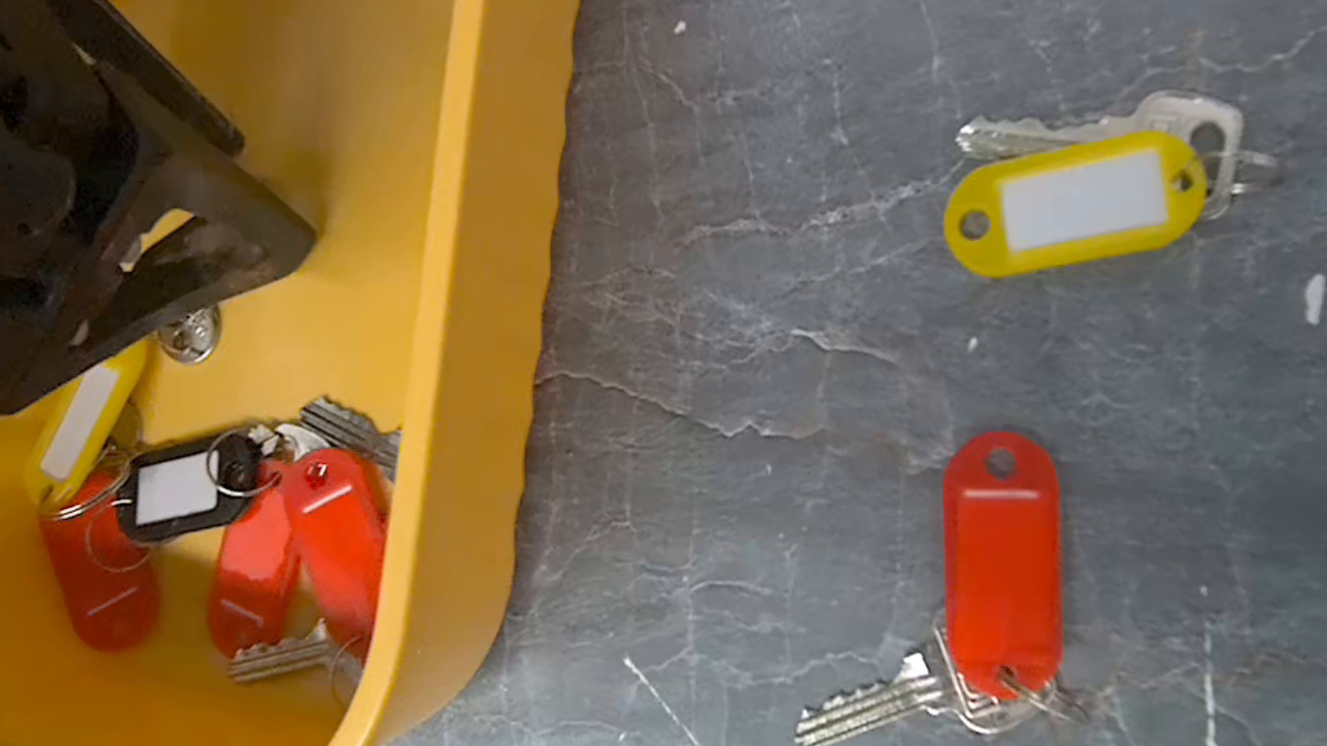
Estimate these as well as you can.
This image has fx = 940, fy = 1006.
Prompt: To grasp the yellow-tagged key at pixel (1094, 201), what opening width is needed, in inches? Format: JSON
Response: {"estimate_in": 0.9}

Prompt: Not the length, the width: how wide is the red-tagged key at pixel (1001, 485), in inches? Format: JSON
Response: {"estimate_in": 0.9}

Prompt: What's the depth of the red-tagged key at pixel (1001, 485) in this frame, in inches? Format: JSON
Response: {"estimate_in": 7.5}

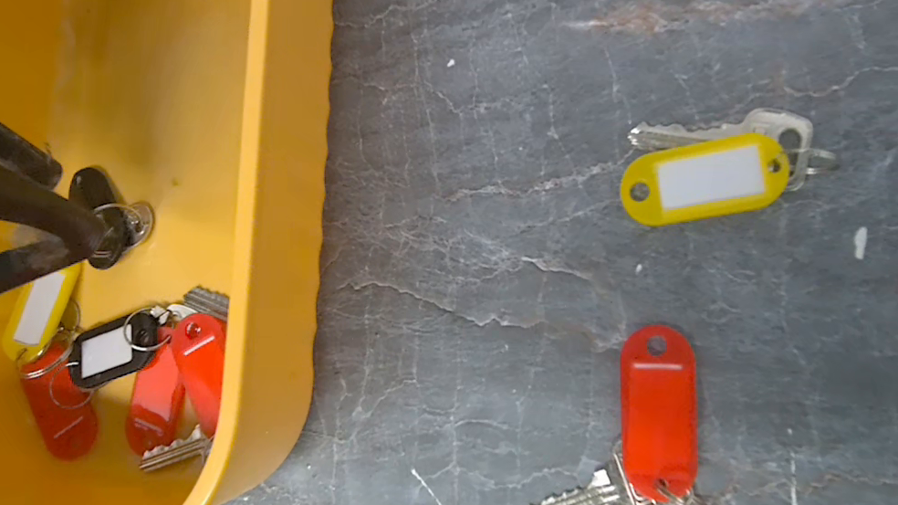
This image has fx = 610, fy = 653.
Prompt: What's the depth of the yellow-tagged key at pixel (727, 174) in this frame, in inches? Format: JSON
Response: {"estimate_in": 7.5}

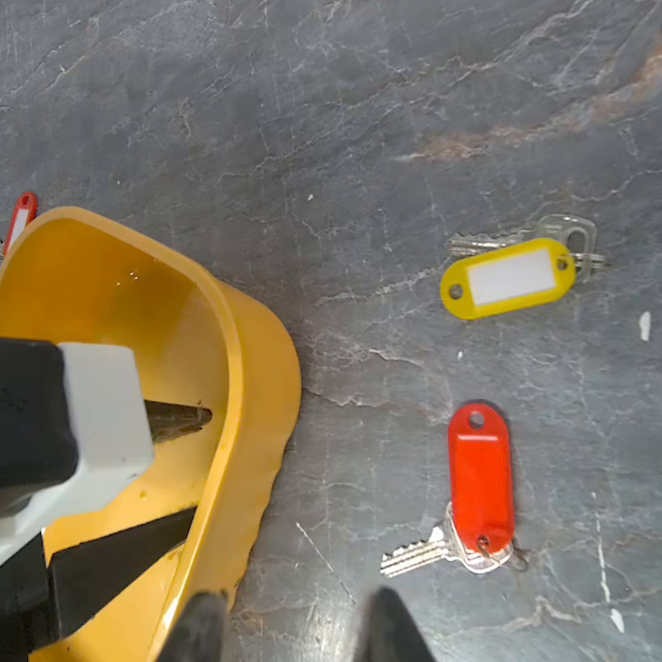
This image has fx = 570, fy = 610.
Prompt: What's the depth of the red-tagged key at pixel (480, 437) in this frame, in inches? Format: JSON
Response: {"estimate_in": 8.3}

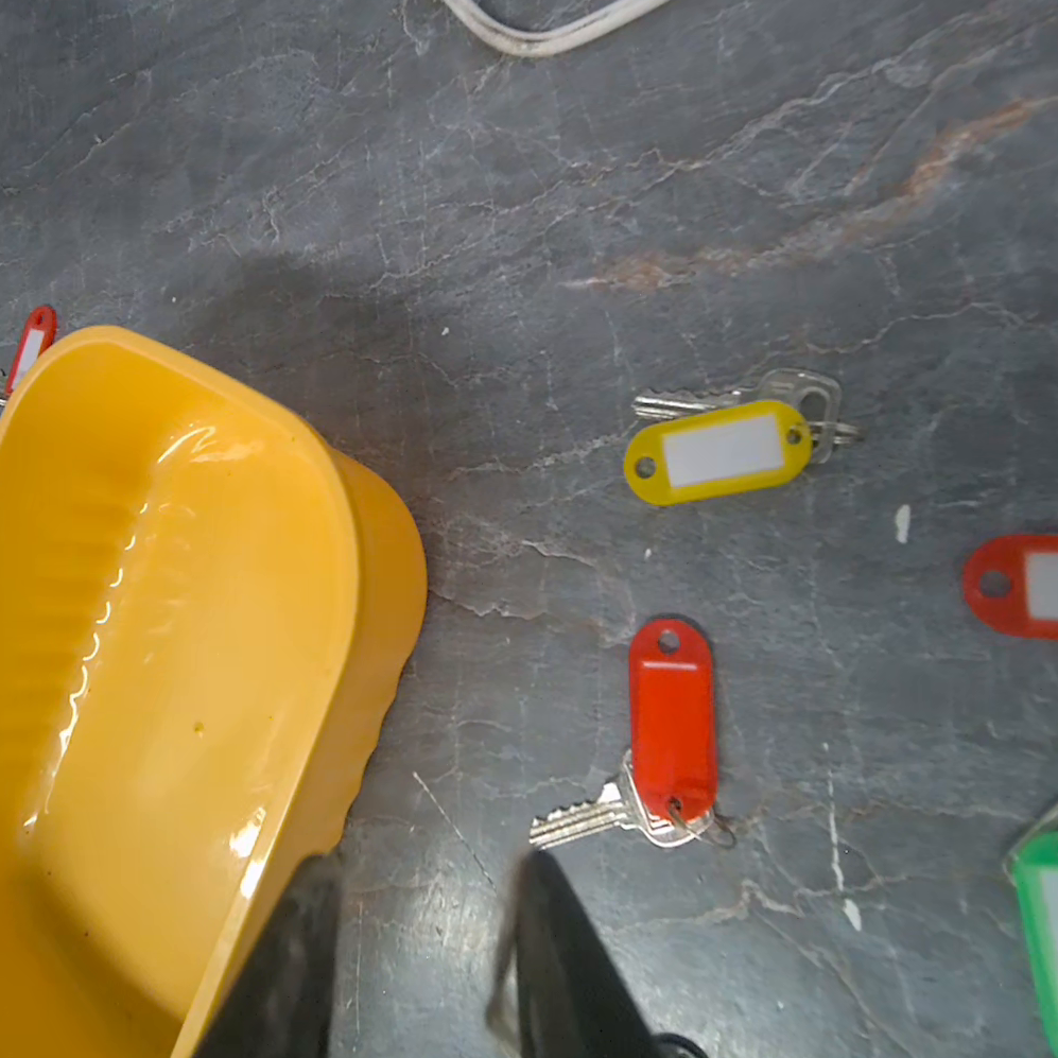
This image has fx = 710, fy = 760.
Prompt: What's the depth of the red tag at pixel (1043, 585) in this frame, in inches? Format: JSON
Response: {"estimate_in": 6.4}

